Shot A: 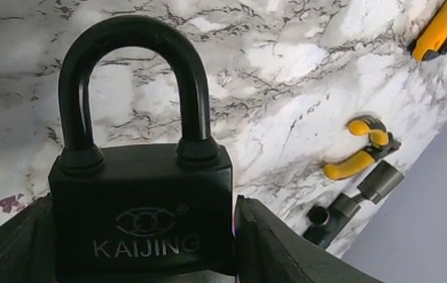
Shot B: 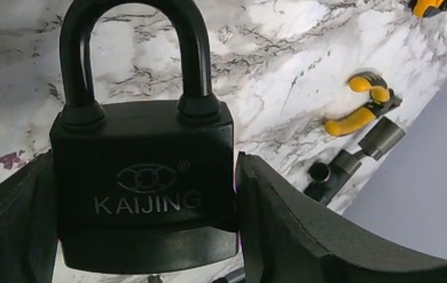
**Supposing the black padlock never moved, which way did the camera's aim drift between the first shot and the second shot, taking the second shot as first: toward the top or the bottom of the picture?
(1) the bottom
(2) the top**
(2)

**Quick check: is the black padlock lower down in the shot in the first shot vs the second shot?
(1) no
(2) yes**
(2)

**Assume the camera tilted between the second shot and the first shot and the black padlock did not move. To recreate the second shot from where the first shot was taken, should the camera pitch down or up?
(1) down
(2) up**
(1)

